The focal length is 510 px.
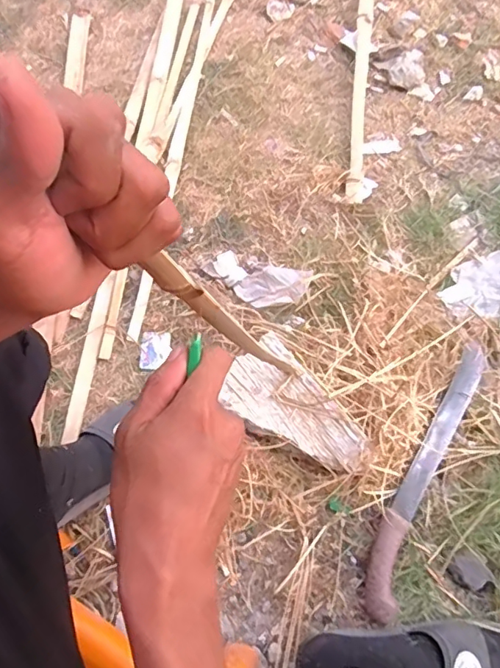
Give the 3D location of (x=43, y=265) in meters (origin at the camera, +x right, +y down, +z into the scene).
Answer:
(-0.073, -0.024, 0.176)

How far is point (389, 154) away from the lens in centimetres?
92.5

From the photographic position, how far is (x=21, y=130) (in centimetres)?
13.1

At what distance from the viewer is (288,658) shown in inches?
24.53

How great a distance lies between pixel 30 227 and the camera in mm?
168

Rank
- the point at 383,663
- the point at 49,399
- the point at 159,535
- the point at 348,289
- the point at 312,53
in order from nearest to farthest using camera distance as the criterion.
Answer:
the point at 159,535
the point at 383,663
the point at 49,399
the point at 348,289
the point at 312,53

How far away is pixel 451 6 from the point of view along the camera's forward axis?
1068 millimetres

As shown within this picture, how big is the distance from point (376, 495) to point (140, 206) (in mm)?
607

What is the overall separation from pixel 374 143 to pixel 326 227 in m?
0.20

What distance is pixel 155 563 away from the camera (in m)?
0.25

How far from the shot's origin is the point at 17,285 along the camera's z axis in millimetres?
178

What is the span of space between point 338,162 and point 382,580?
2.176 ft

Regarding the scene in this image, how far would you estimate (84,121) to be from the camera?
0.499 feet

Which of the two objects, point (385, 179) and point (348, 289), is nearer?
point (348, 289)

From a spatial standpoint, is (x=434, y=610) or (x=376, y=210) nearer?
(x=434, y=610)

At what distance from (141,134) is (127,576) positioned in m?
0.81

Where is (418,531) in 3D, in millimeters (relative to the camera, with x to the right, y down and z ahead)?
(226, 266, 687)

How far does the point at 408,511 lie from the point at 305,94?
757 mm

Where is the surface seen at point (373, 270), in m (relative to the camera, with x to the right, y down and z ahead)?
(0.197, -0.102, 0.816)

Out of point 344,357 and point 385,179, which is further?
point 385,179

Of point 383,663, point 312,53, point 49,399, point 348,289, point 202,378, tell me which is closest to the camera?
point 202,378

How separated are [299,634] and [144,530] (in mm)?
484

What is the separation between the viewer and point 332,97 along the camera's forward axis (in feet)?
3.19
